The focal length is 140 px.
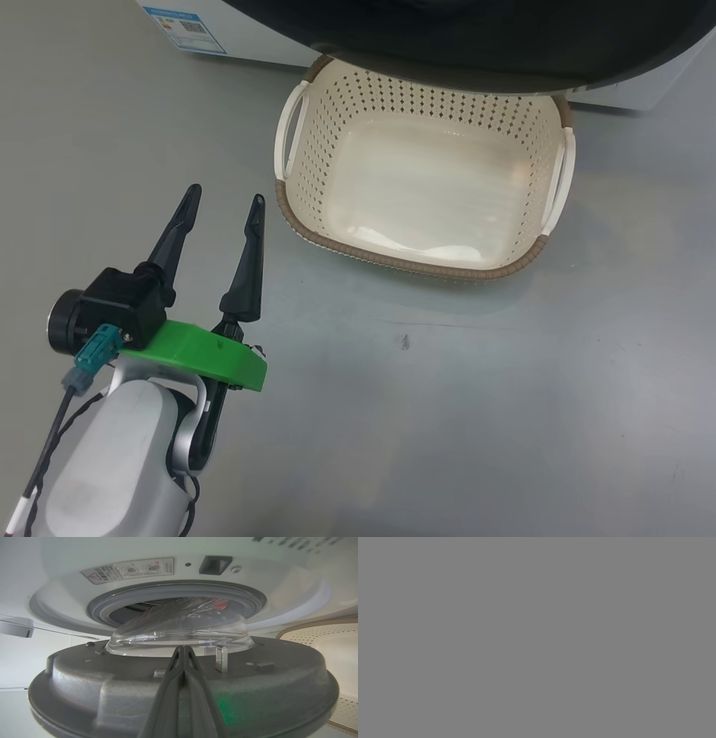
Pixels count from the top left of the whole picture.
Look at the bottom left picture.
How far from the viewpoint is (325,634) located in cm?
28.9

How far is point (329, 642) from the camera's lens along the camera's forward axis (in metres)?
0.313

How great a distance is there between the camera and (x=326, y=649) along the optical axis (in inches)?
13.65

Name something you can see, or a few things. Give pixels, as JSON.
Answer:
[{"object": "metal latch hook", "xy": [222, 658]}, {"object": "clear glass bowl", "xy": [179, 631]}, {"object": "grey gasket", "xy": [173, 588]}]
